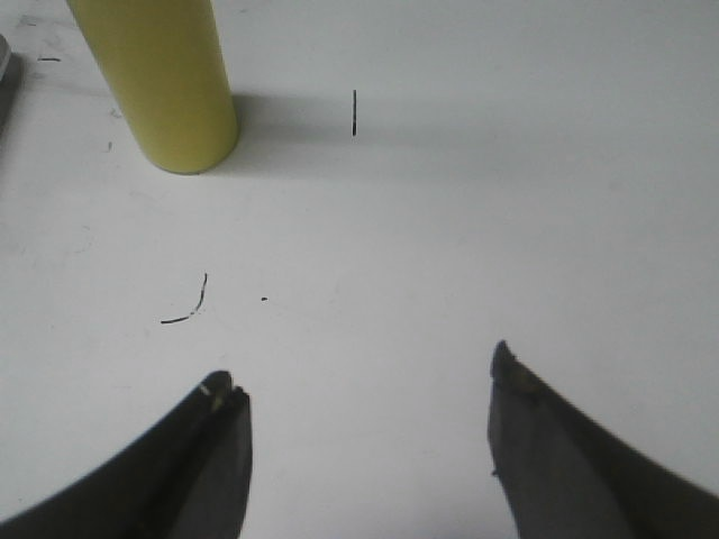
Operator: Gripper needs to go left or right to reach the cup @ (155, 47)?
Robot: The cup @ (155, 47)? left.
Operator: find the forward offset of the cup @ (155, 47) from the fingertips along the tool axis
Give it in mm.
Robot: 171 mm.
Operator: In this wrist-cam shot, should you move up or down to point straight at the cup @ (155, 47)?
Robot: Go up.
